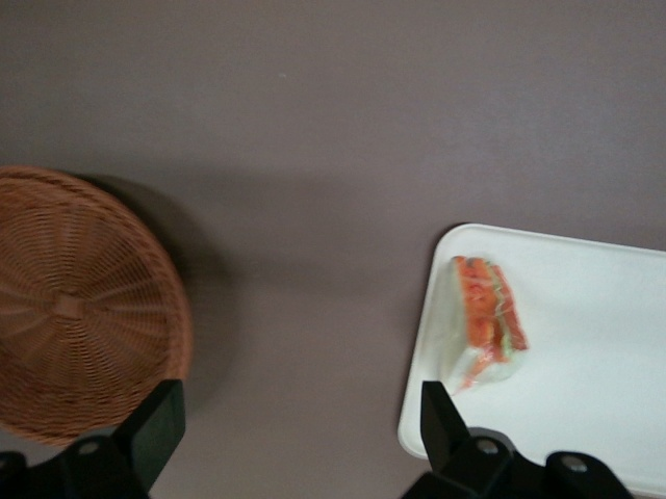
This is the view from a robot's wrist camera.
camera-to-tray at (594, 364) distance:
0.414 m.
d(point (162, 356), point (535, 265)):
0.397 m.
